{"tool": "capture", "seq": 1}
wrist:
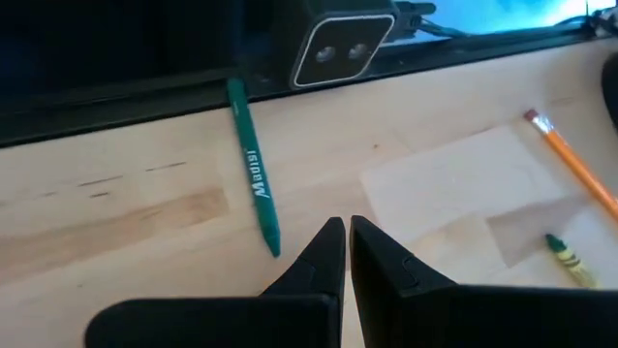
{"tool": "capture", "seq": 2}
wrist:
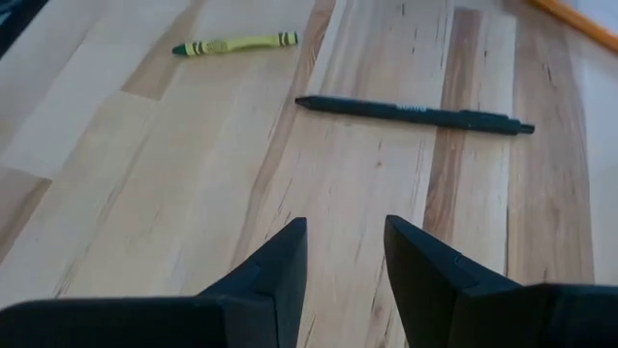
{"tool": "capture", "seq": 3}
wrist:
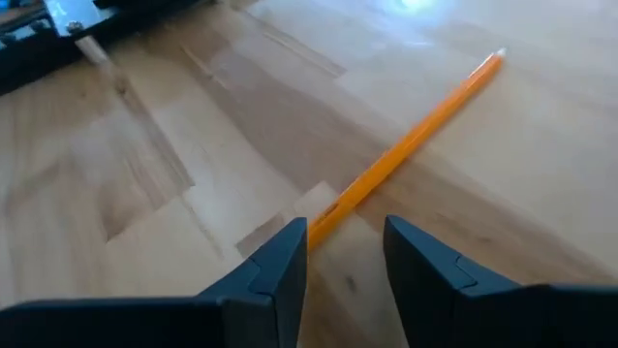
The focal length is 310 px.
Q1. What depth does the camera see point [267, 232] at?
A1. 12 centimetres

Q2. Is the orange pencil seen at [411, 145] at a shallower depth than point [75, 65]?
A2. yes

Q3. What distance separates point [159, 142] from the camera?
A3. 17 centimetres

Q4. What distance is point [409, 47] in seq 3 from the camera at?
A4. 17 centimetres

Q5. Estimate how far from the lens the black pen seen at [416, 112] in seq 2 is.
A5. 19 centimetres

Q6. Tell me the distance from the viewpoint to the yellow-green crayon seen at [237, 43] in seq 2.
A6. 22 centimetres

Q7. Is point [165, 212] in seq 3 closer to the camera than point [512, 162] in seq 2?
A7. yes

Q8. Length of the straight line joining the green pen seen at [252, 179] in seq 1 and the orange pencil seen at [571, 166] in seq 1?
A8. 24 centimetres

